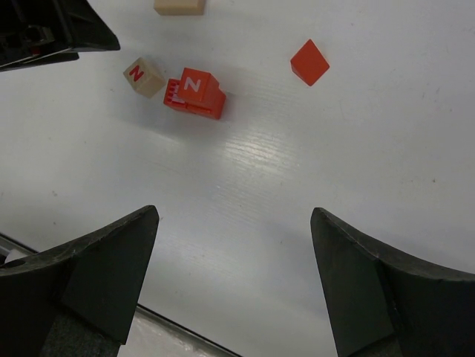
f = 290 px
To stack the red block at x=309, y=63 on top of the tan cube at x=144, y=77, which way across the picture must the red block at x=309, y=63 be moved, right or left?
Answer:
Left
Does a push to the left in the image carry the red block at x=309, y=63 away from or toward the tan cube at x=144, y=77?
Answer:
Toward
